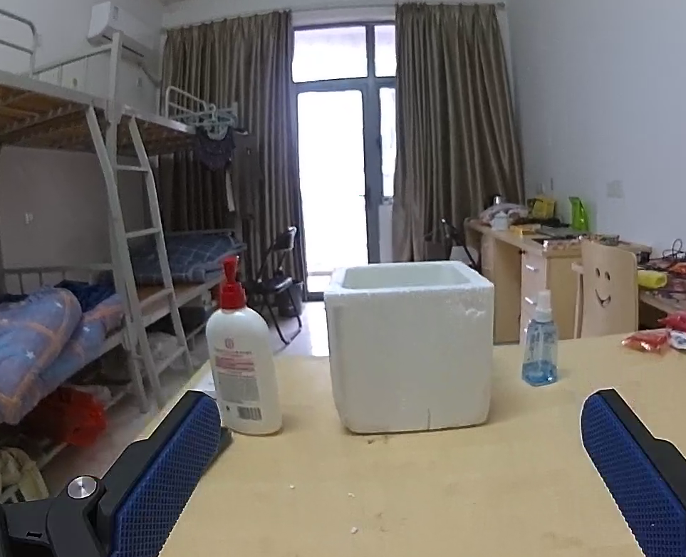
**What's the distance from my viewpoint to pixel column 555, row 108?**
270.0 cm

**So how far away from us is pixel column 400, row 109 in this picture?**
363.4 cm

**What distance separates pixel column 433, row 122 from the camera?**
360.4 cm

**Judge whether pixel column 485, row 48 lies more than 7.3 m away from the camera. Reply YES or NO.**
NO

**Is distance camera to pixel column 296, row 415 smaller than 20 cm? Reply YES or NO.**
NO

